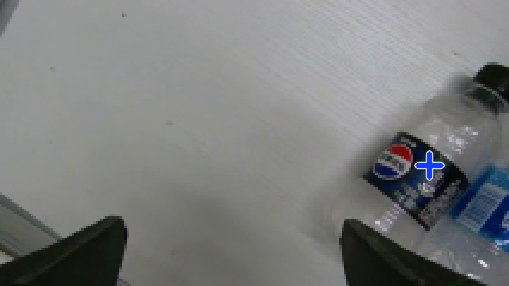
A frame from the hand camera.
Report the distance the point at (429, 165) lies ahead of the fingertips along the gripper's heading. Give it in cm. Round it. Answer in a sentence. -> The forward distance from the fingertips along the approach axis to the point at (429, 165) is 8 centimeters.
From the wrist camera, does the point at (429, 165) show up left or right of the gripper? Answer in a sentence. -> The point at (429, 165) is positioned to the gripper's right.
